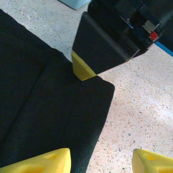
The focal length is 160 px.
Depth aside, aligning with the t-shirt at pixel x=16, y=90 needs a move of 92 mm left and 1 mm up.
The t-shirt at pixel x=16, y=90 lies ahead of the gripper tips, along the gripper axis, by 90 mm.
